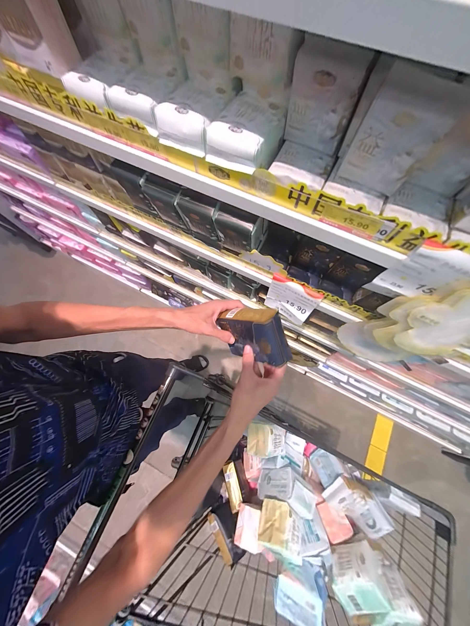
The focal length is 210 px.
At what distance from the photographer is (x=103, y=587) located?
24.4 cm

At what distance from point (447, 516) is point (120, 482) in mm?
797

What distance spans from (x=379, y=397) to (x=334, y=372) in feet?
0.79

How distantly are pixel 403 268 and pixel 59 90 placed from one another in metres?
0.71

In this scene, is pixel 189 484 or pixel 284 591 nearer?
pixel 189 484

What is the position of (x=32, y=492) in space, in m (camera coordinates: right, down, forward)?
(-0.210, 0.187, 0.216)

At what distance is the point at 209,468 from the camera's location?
1.009ft

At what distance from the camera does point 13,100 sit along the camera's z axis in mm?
466

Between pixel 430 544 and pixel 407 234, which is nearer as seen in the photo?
pixel 407 234

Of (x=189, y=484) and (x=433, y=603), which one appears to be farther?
(x=433, y=603)

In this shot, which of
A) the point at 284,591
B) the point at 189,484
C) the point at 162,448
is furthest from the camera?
the point at 162,448

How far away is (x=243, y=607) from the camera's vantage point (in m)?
0.49

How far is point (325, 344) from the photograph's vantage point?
811mm

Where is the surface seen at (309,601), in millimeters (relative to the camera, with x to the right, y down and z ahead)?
(172, 663, 479)

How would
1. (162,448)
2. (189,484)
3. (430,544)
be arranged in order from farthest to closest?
(162,448) > (430,544) > (189,484)

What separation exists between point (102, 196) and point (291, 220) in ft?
2.06

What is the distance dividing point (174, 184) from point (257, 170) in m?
0.22

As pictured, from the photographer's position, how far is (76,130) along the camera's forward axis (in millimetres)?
446

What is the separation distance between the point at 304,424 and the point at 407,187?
49.20 inches

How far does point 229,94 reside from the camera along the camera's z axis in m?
0.34

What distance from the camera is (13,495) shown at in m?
0.20

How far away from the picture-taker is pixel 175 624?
0.42m

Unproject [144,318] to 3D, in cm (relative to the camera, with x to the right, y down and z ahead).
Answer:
(-16.2, 0.9, 37.3)
